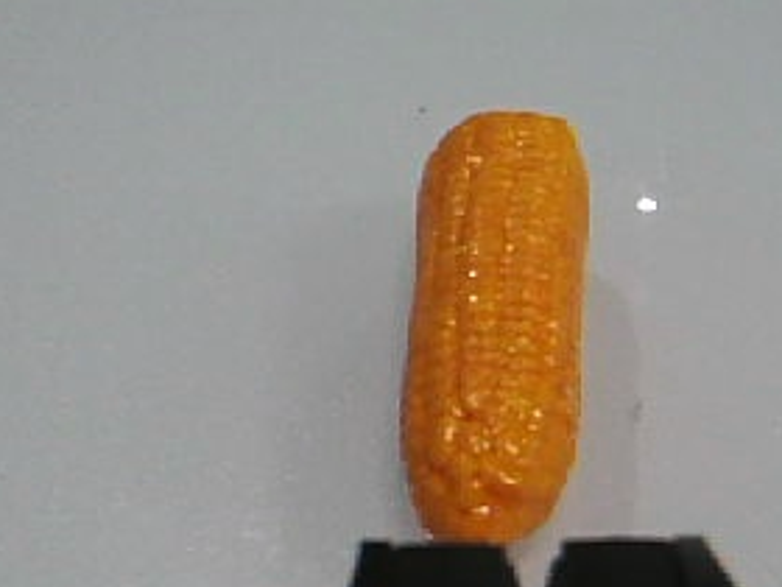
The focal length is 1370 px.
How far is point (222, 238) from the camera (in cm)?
38.7
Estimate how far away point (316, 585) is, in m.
0.29
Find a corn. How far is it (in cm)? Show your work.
Position in the image: (487, 423)
Opposite edges: (412, 323), (579, 330)
Apparent span = sqrt((579 - 412)^2 + (330 - 323)^2) = 167 px
True span: about 3.7 cm
Distance = focal length * true span / apparent span = 1370 * 3.7 / 167 = 30.4 cm
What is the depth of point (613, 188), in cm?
40.4
